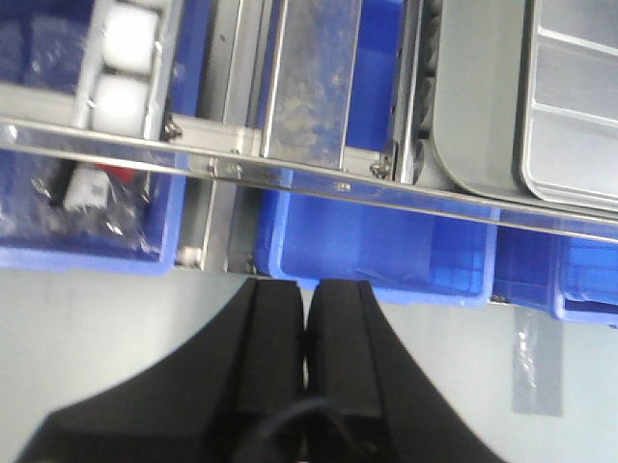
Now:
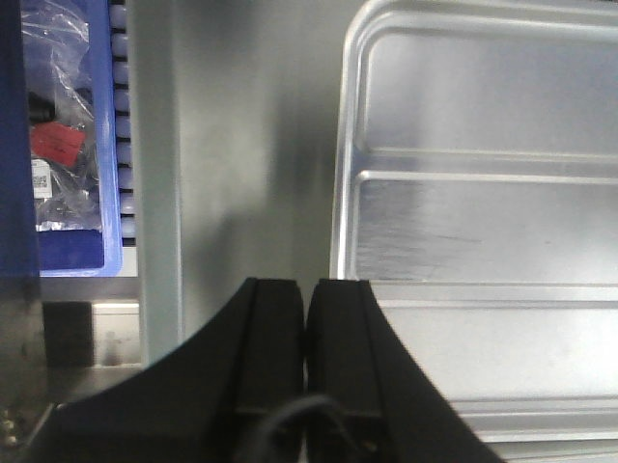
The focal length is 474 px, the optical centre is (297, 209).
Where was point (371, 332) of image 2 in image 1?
on the gripper
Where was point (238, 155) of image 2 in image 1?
[482, 27]
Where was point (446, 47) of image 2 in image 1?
out of view
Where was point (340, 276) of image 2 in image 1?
[540, 99]
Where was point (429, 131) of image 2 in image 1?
[585, 30]
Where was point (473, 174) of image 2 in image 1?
[609, 58]
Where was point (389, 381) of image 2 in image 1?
on the gripper
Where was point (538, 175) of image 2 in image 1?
out of view
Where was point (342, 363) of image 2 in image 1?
on the gripper
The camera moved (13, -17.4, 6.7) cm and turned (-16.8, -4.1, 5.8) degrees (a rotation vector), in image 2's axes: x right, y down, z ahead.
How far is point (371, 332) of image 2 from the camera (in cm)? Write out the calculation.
Same point in image 1: it moves with the camera, so can't triangulate
Depth by eye ≈ 9.2 cm
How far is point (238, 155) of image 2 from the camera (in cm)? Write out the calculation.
Same point in image 1: (482, 27)
Lens distortion: small
With the camera's turn undone = (482, 27) rotated by (16.8, 4.1, -5.8) degrees = (531, -195)
Disparity in y = -195 − 155 = -350 px
Pixels from centre = -195 − 209 = -404 px
Depth = (focal length × move down − pixels from centre × move ahead) / disparity = (474 × (-17.4) − (-404) × 6.7) / (-350) = (-8247.6 − (-2706.8)) / (-350) = -5540.8 / (-350) = 15.8 cm
